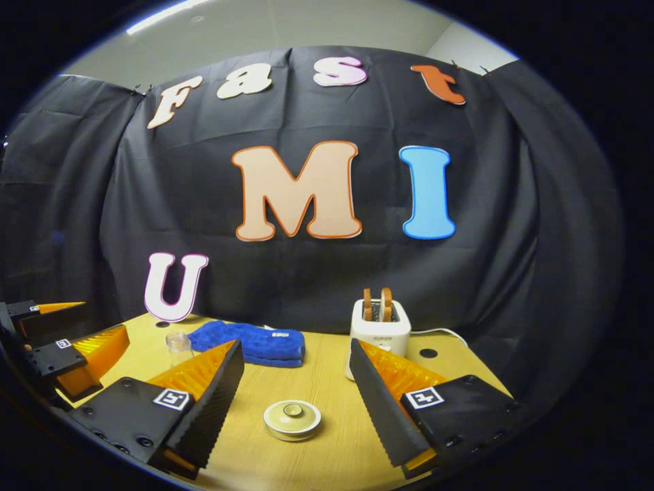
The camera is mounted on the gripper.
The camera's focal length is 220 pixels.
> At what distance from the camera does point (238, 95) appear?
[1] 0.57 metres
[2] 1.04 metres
1
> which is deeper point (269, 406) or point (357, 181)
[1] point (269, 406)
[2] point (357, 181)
2
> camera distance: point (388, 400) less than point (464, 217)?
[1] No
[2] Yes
2
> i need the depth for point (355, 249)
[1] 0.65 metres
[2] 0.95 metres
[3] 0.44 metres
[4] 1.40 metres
1
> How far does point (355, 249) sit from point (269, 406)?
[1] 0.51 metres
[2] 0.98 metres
1
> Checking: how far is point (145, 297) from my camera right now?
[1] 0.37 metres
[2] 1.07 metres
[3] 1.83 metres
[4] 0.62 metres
4
